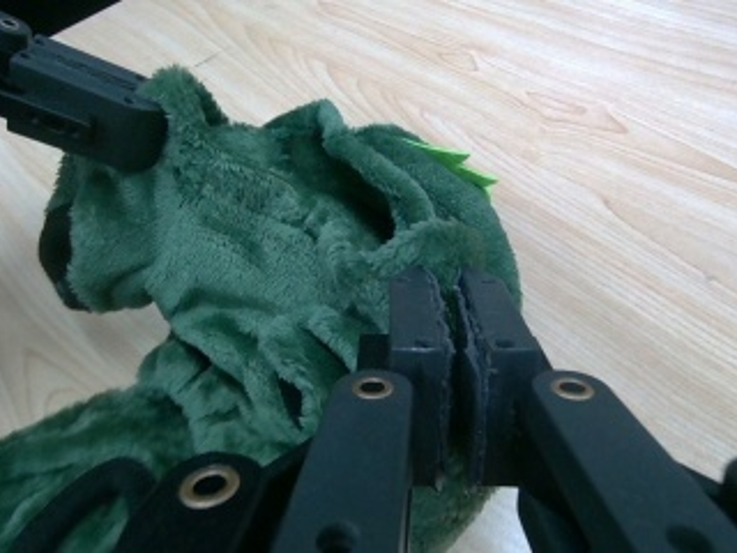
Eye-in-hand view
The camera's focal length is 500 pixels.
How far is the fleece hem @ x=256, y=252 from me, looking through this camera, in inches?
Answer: 5.5 inches
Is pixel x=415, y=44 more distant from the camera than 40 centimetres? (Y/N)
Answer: N
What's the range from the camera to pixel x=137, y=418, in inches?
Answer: 7.1 inches
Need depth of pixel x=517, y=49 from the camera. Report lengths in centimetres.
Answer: 31.0 centimetres
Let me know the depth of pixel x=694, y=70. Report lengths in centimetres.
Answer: 27.3 centimetres
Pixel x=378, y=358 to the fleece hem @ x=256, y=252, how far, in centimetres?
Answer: 6.6 centimetres
